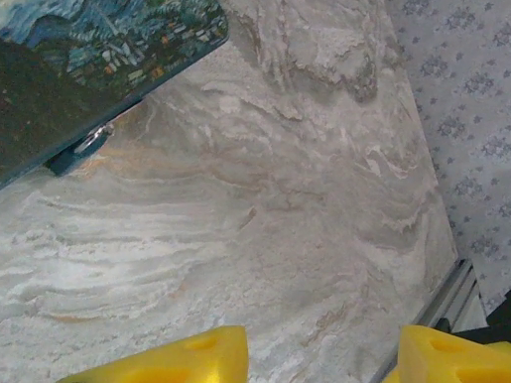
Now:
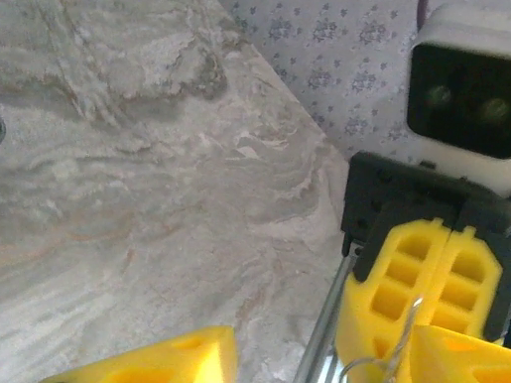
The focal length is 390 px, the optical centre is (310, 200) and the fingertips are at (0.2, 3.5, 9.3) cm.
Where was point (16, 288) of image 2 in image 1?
[152, 195]
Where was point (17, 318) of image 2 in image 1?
[142, 225]
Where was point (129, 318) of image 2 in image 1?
[230, 277]
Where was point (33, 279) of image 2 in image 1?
[167, 195]
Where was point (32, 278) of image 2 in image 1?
[166, 194]
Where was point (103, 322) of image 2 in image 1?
[208, 270]
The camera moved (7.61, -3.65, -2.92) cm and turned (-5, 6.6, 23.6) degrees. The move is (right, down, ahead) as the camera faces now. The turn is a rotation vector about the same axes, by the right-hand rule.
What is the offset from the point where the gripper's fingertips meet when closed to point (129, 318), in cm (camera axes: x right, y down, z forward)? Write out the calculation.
Same point in image 1: (230, 277)
Lens distortion: small
Without the rotation = (230, 277) rotated by (5, -6.6, -23.6) degrees = (216, 279)
Shift in x = 216 − 129 = 87 px
Pixels from centre = 216 − 310 = -94 px
Depth = (focal length × move right − pixels from centre × move ahead) / shift = (390 × 7.61 − (-94) × (-2.92)) / 87 = (2967.9 − 274.48) / 87 = 2693.42 / 87 = 31.0 cm
Right of the camera = (x − centre x) × depth / focal length = (129 − 310) × 31.0 / 390 = -14.4 cm
Down from the camera = (y − centre y) × depth / focal length = (318 − 200) × 31.0 / 390 = 9.4 cm
From the fingertips = (right, down, depth) − fingertips = (-14.4, 9.4, 31.0) − (0.2, 3.5, 9.3) = (-14.6, 5.9, 21.7) cm
Between the fingers? no
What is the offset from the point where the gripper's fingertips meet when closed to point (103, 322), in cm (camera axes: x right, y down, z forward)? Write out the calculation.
Same point in image 1: (208, 270)
Lens distortion: small
Without the rotation = (208, 270) rotated by (5, -6.6, -23.6) degrees = (193, 283)
Shift in x = 193 − 103 = 90 px
Pixels from centre = 193 − 310 = -117 px
Depth = (focal length × move right − pixels from centre × move ahead) / shift = (390 × 7.61 − (-117) × (-2.92)) / 90 = (2967.9 − 341.64) / 90 = 2626.26 / 90 = 29.2 cm
Right of the camera ≈ -15.6 cm
Down from the camera ≈ 9.3 cm
From the fingertips = (right, down, depth) − fingertips = (-15.6, 9.3, 29.2) − (0.2, 3.5, 9.3) = (-15.8, 5.8, 19.9) cm
Between the fingers? no
